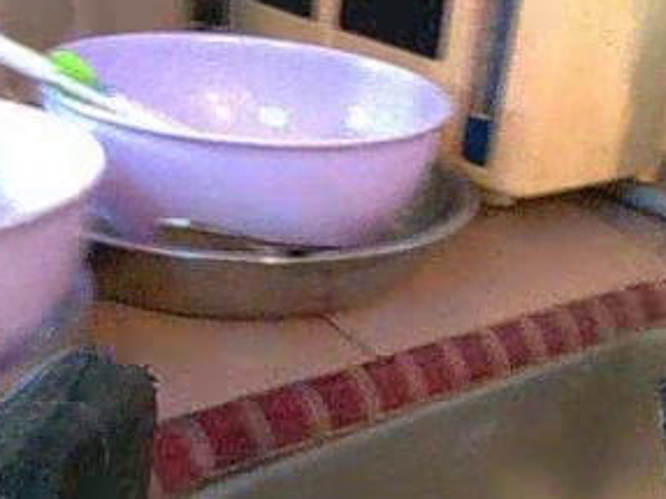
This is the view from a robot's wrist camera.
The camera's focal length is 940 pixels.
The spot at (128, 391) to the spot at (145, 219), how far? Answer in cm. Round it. Roughly 20 centimeters
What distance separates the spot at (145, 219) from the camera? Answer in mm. Roughly 286 millimeters
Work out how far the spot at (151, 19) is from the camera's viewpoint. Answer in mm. Roughly 447 millimeters
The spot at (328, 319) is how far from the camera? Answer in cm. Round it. Roughly 31 centimeters
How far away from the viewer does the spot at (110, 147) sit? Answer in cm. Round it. Roughly 28 centimeters
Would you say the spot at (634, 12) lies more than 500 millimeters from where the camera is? No
